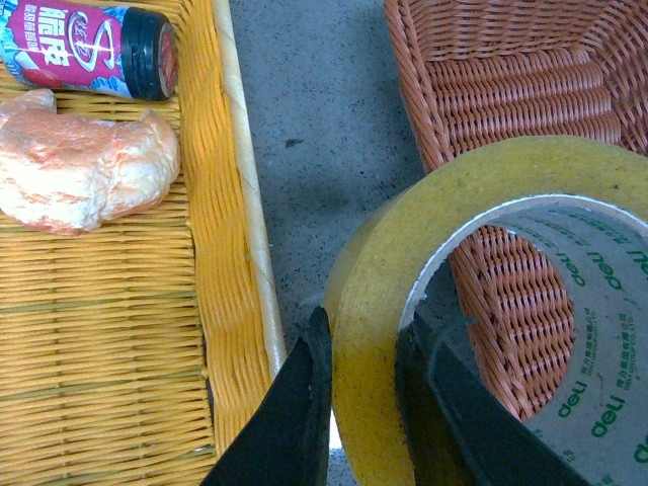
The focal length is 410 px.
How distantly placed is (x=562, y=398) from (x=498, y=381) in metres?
0.071

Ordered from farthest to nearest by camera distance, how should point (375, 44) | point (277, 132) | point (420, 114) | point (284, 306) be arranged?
point (375, 44)
point (277, 132)
point (284, 306)
point (420, 114)

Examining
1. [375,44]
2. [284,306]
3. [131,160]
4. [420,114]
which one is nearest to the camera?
[131,160]

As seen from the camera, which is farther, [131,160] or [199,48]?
[199,48]

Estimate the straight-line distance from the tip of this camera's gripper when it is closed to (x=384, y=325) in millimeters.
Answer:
13

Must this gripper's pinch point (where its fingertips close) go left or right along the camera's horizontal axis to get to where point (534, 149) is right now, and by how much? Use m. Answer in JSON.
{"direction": "right", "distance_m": 0.039}

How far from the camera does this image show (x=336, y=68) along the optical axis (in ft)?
0.990

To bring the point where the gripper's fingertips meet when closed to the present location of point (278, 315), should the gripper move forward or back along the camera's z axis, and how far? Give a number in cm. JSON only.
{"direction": "forward", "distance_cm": 8.3}

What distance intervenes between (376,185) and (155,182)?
14.6cm

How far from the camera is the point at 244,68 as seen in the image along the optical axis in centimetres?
28.0

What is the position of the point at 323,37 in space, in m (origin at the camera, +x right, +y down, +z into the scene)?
(0.000, -0.161, 0.306)

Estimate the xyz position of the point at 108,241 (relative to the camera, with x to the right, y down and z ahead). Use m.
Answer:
(-0.124, -0.004, 0.231)

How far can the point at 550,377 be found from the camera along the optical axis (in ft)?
0.855

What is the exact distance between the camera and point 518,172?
94 mm

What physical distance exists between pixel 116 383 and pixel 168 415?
3.3 centimetres

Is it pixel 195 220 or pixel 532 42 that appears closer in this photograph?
pixel 195 220

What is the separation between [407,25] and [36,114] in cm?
20.9

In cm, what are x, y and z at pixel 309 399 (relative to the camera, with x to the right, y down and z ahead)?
(-0.2, 2.5, 6.8)

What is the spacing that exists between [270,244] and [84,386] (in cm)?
12.8

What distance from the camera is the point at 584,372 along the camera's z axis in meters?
0.131

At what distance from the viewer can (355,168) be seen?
0.285m

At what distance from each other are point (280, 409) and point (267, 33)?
0.294m

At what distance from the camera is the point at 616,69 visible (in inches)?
12.96

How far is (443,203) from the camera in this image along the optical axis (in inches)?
3.62

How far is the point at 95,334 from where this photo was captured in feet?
0.723

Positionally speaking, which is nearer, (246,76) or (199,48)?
(199,48)

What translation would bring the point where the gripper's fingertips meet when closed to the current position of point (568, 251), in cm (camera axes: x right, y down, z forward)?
(6.9, -1.8, 2.7)
